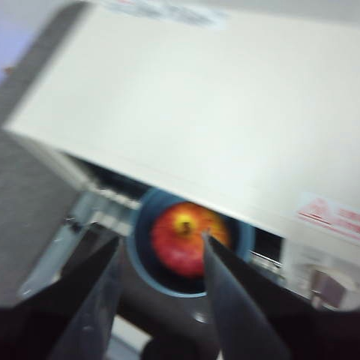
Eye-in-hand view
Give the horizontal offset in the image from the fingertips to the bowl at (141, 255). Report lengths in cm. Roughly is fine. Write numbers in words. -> two centimetres to the left
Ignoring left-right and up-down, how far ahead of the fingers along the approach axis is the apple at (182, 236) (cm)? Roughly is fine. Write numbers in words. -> fifteen centimetres
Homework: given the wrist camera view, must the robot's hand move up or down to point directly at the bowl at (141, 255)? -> down
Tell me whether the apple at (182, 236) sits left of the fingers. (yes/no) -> no
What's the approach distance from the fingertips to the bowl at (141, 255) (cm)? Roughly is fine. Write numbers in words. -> fifteen centimetres
